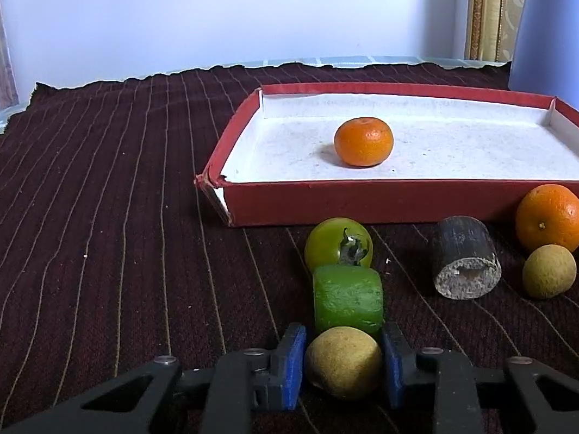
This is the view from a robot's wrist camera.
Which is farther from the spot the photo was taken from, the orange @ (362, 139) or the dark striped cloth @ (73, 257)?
That would be the orange.
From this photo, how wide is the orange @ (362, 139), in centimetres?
Probably around 4.4cm.
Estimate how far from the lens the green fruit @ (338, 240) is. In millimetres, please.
About 185mm from the camera.
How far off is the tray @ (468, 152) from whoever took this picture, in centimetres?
Roughly 33.1cm from the viewpoint.
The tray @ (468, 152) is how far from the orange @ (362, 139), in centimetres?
They're about 10.2cm apart.
